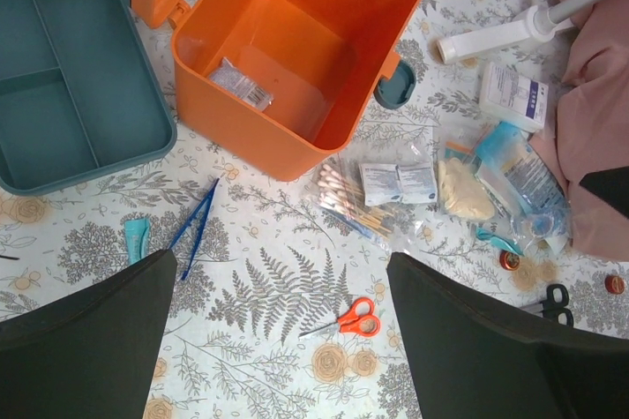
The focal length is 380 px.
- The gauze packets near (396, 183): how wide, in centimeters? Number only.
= 4.5
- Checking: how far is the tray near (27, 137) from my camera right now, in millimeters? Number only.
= 349
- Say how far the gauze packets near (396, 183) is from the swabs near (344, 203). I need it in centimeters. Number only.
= 7.1
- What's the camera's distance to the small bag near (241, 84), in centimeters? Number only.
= 40.6
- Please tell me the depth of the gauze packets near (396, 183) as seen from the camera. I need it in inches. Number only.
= 17.4
